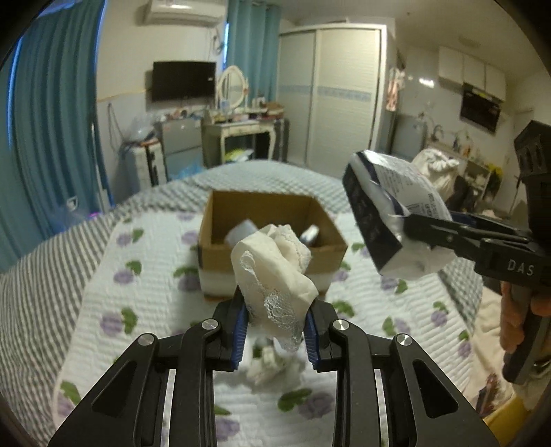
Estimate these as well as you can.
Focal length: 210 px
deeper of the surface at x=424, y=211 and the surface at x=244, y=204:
the surface at x=244, y=204
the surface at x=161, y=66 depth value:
133.2 centimeters
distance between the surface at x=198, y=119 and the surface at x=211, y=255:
189.3 centimeters
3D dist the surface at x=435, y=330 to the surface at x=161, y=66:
244.3 centimeters
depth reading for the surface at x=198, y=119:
169.5 centimeters
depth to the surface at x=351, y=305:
33.6 centimeters
